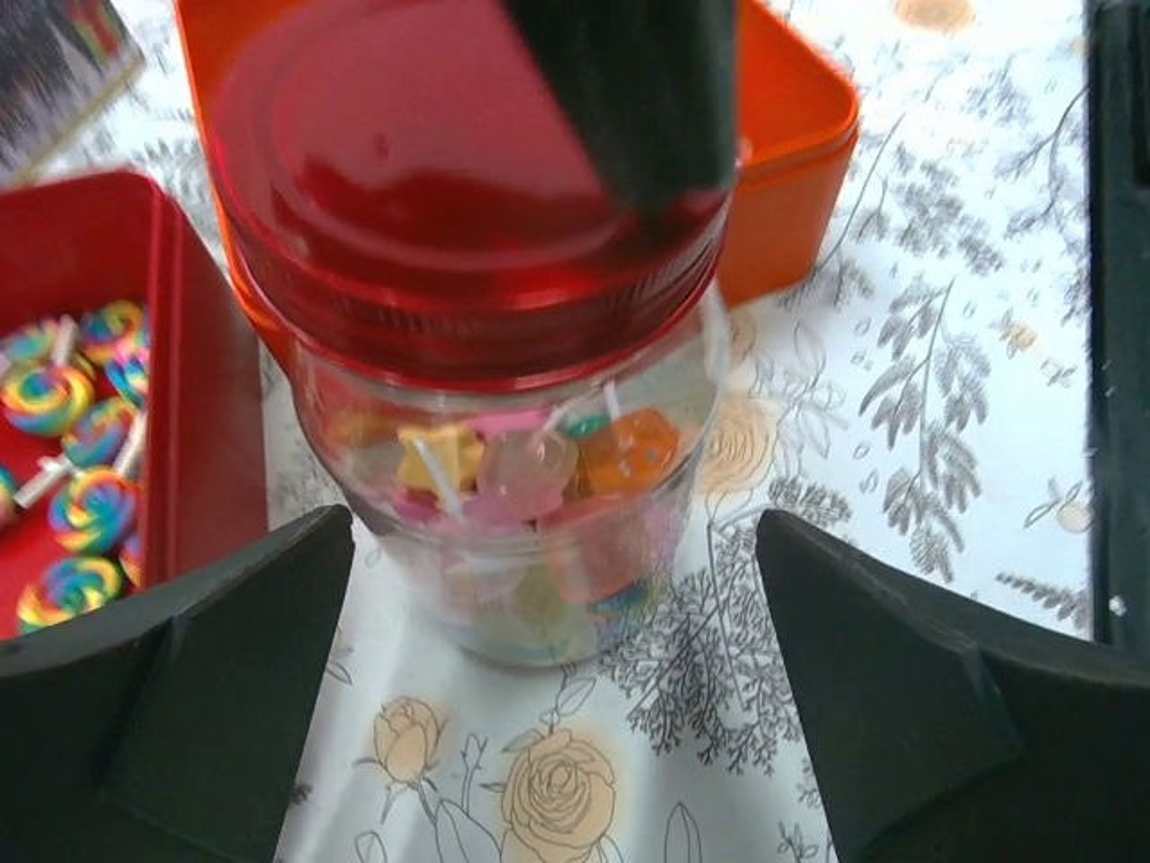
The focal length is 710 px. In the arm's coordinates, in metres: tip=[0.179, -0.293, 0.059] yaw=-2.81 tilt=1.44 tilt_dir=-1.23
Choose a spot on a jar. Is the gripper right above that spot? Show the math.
Jar: pixel (509, 333)
Where the gripper would land: (554, 523)
Offset right in the picture ≈ -0.001 m
Offset up in the picture ≈ -0.018 m, ignoring height (the point only appears above the landing spot because of the viewpoint)
Picture right, in the arm's axes = (cos(yaw), sin(yaw)) = (cos(-2.81), sin(-2.81)) = (-0.946, -0.326)
Picture up, in the arm's axes = (-sin(yaw), cos(yaw)) = (0.326, -0.946)
Move = offset right × picture right + offset up × picture up = -0.001 × (-0.946, -0.326) + (-0.018) × (0.326, -0.946) = (-0.005, 0.017) m
New position = tip + move = (0.179, -0.293) + (-0.005, 0.017) = (0.174, -0.276) m
Length of the move = √((-0.005)² + 0.017²) = 0.018 m
Lined up (within 0.02 m)? 0.018 < 0.02, so yes
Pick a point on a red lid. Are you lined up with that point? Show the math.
Red lid: pixel (433, 234)
Where the gripper would land: (554, 523)
Offset right in the picture ≈ -0.009 m
Offset up in the picture ≈ -0.010 m, ignoring height (the point only appears above the landing spot because of the viewpoint)
Picture right, in the arm's axes = (cos(yaw), sin(yaw)) = (cos(-2.81), sin(-2.81)) = (-0.946, -0.326)
Picture up, in the arm's axes = (-sin(yaw), cos(yaw)) = (0.326, -0.946)
Move = offset right × picture right + offset up × picture up = -0.009 × (-0.946, -0.326) + (-0.010) × (0.326, -0.946) = (0.005, 0.012) m
New position = tip + move = (0.179, -0.293) + (0.005, 0.012) = (0.184, -0.281) m
Length of the move = √(0.005² + 0.012²) = 0.013 m
Lined up (within 0.02 m)? 0.013 < 0.02, so yes
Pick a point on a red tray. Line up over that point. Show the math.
Red tray: pixel (90, 241)
Where the gripper would land: (554, 523)
Offset right in the picture ≈ -0.146 m
Offset up in the picture ≈ 0.101 m
Picture right, in the arm's axes = (cos(yaw), sin(yaw)) = (cos(-2.81), sin(-2.81)) = (-0.946, -0.326)
Picture up, in the arm's axes = (-sin(yaw), cos(yaw)) = (0.326, -0.946)
Move = offset right × picture right + offset up × picture up = -0.146 × (-0.946, -0.326) + 0.101 × (0.326, -0.946) = (0.171, -0.048) m
New position = tip + move = (0.179, -0.293) + (0.171, -0.048) = (0.350, -0.341) m
Length of the move = √(0.171² + (-0.048)²) = 0.178 m
Lined up to begin with (within 0.02 m)? 0.178 ≥ 0.02, so no
